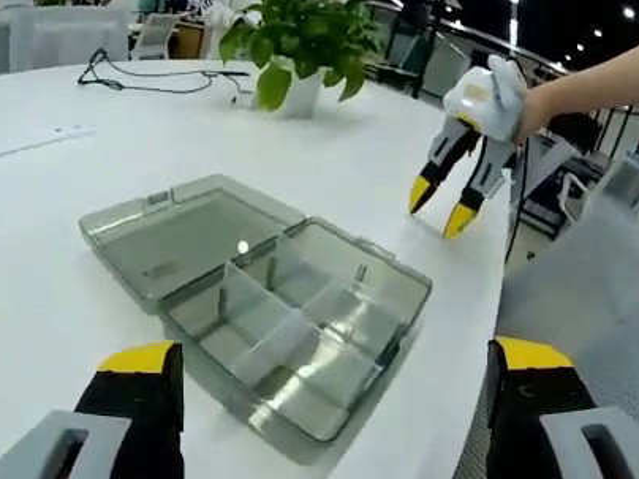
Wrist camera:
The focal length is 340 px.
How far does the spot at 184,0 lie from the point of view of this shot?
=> 357.5 centimeters
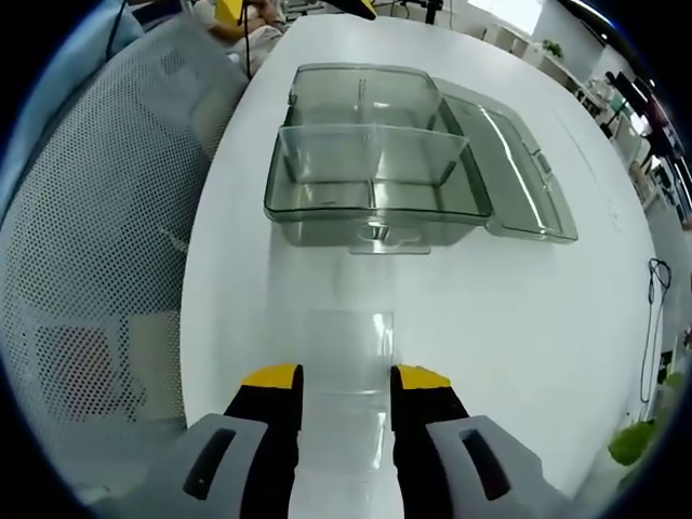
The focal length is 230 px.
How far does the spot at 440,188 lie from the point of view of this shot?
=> 14.8 centimeters
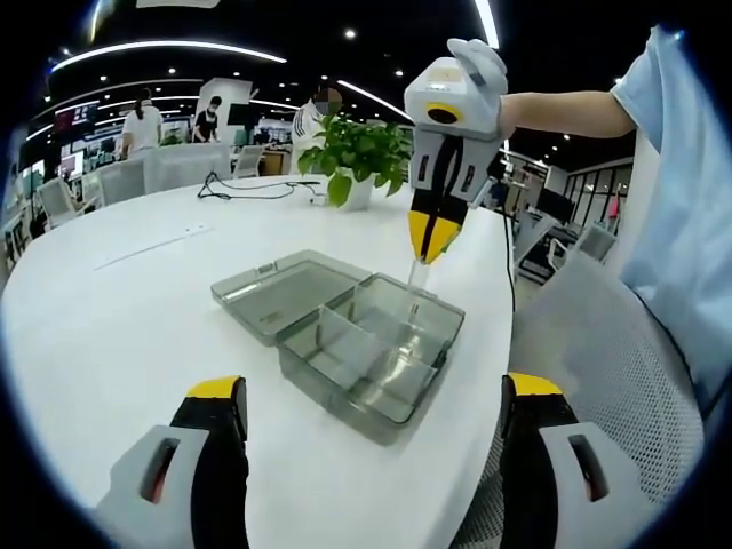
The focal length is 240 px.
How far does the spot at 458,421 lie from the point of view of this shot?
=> 17.3 centimeters
